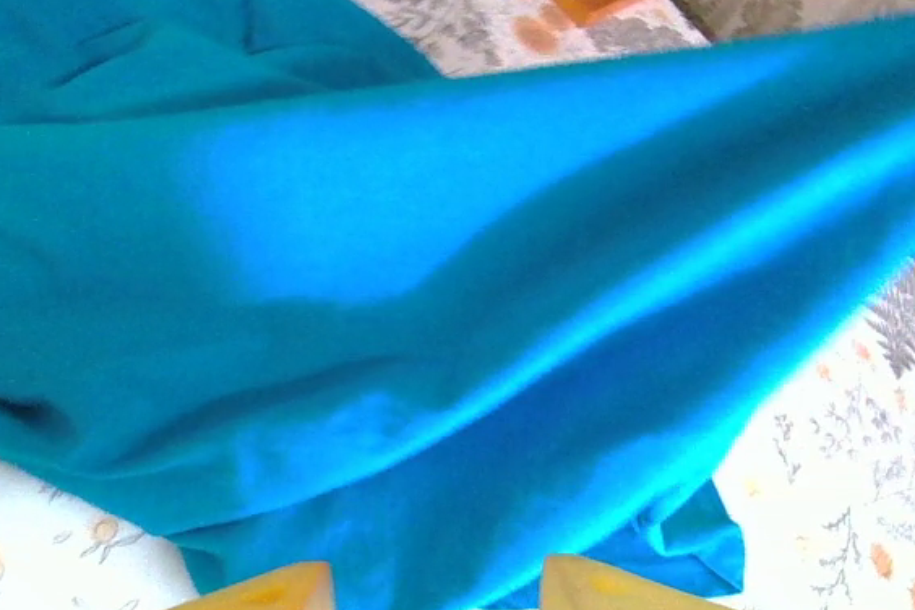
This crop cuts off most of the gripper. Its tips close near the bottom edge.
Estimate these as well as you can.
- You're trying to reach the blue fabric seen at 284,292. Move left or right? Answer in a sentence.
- With respect to the fingers, the blue fabric seen at 284,292 is located on the left.
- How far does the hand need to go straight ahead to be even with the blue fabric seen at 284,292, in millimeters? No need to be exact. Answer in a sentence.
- The gripper's remaining advance to be level with the blue fabric seen at 284,292 is 130 mm.
